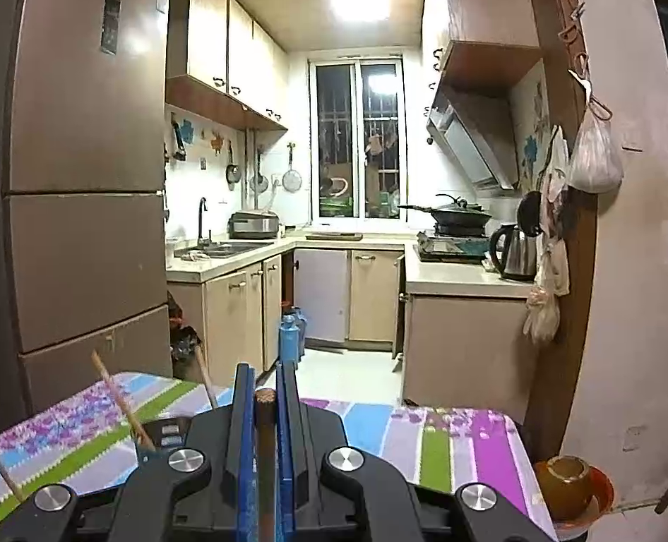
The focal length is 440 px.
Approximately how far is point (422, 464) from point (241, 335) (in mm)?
1685

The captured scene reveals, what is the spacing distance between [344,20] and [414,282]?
211.7 centimetres

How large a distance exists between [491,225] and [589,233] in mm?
1084

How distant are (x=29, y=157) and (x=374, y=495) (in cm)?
96.0

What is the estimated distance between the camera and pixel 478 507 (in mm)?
68

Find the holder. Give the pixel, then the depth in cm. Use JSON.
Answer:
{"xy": [162, 433], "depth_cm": 36.8}

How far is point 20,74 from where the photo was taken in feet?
2.191

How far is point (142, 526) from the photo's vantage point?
5.6 cm

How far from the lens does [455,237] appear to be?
81.86 inches

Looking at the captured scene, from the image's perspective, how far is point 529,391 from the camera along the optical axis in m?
1.536

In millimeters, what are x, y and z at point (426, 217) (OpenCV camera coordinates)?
(738, -412, 3371)

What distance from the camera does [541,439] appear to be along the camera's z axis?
54.04 inches

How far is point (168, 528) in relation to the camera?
0.059 metres

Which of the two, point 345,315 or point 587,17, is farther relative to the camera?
point 345,315

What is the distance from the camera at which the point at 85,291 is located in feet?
3.050

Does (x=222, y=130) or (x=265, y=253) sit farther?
(x=222, y=130)

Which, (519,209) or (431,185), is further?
(431,185)

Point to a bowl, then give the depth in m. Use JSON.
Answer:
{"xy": [571, 490], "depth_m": 1.004}

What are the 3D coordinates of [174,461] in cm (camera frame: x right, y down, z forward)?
(-3.0, 3.8, 7.5)
